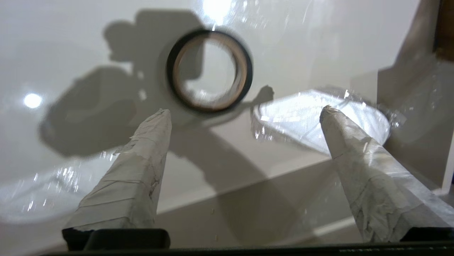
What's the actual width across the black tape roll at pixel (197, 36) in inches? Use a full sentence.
The estimated width of the black tape roll at pixel (197, 36) is 5.1 in.

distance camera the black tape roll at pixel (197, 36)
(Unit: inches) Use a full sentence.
The z-distance from the camera to the black tape roll at pixel (197, 36) is 13.0 in.

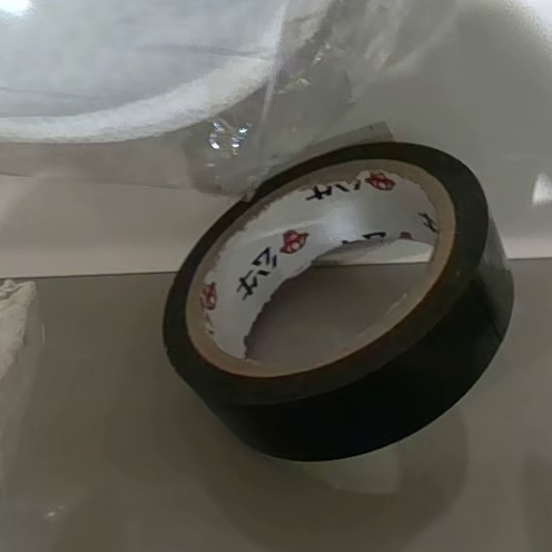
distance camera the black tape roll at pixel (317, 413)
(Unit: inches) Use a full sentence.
The z-distance from the camera to the black tape roll at pixel (317, 413) is 5.1 in.

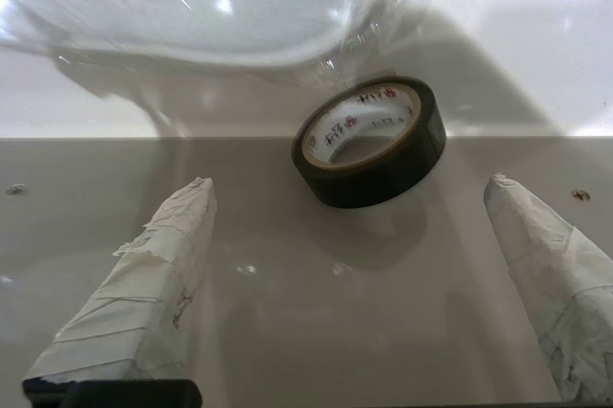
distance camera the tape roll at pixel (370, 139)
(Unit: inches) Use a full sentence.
The z-distance from the camera to the tape roll at pixel (370, 139) is 8.4 in.

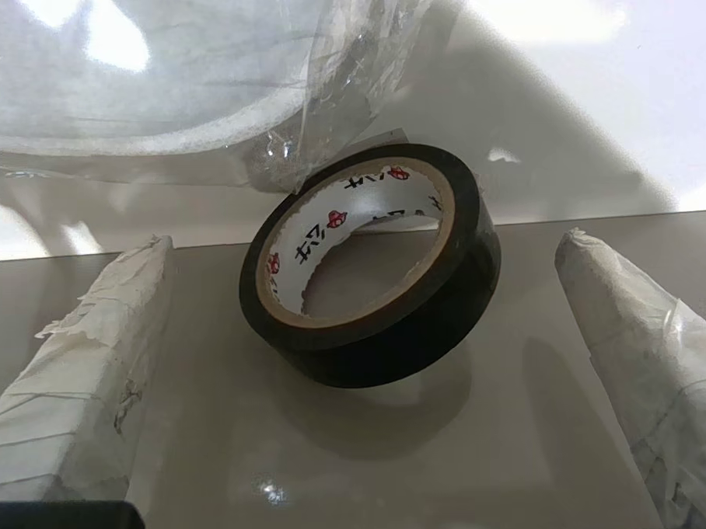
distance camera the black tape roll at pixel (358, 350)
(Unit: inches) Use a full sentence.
The z-distance from the camera to the black tape roll at pixel (358, 350) is 4.6 in.

